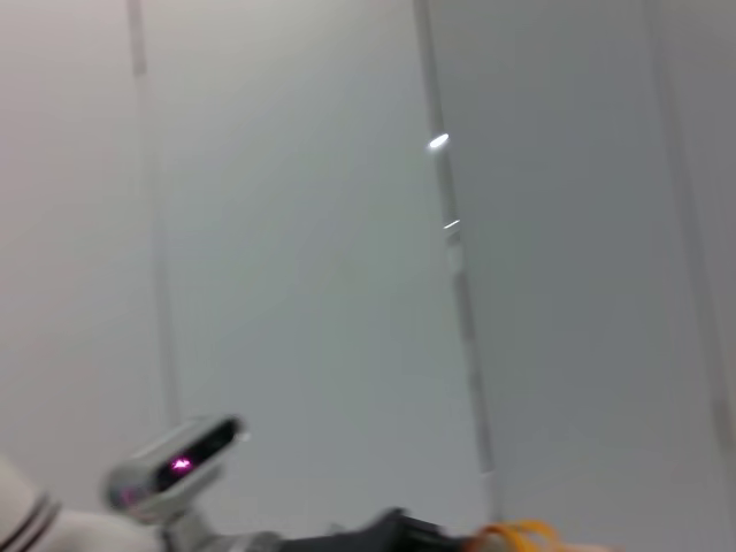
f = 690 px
Between point (519, 331) and point (697, 251), the more distant from the lens is point (519, 331).
The Euclidean distance from point (496, 232) to point (666, 396) measures 318mm.
The distance between the lens and point (496, 232) is 916mm.
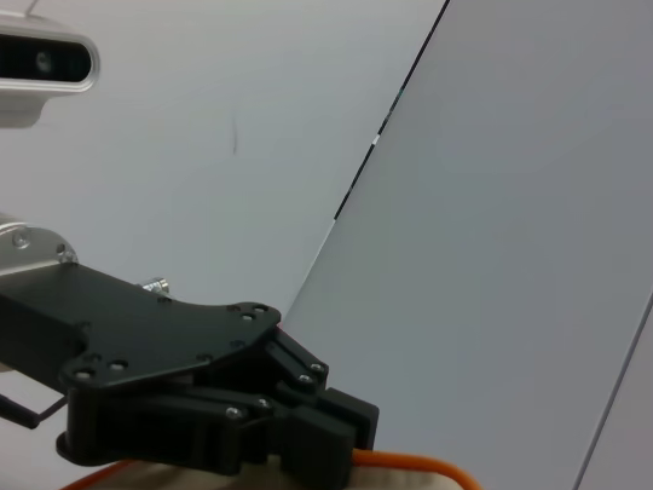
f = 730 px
Between point (276, 132) and point (307, 473), the more distant from the lens is point (276, 132).
The Euclidean distance from point (100, 409) to point (256, 150) measures 671mm.
The distance between the lens and point (100, 409) is 184mm.
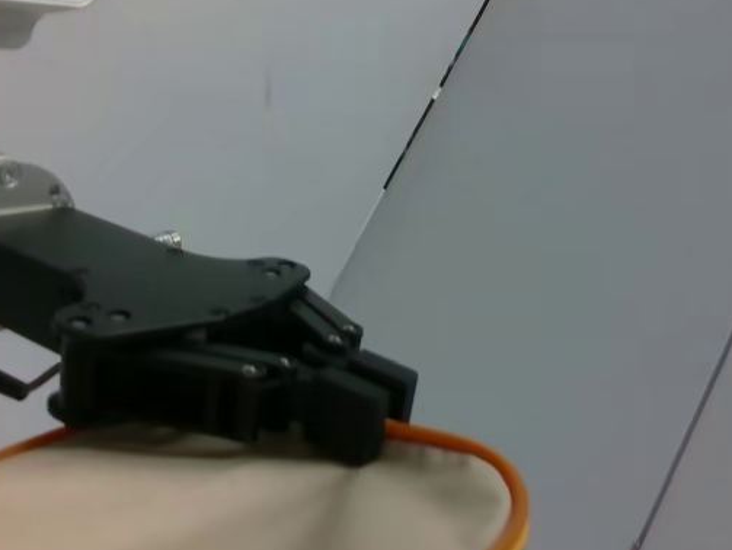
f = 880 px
Between point (99, 189) and point (192, 303), the more distant from the lens is point (99, 189).
The Euclidean distance from point (723, 163) to point (99, 189) measures 500mm.
The distance between the lens and point (8, 108) is 707mm.
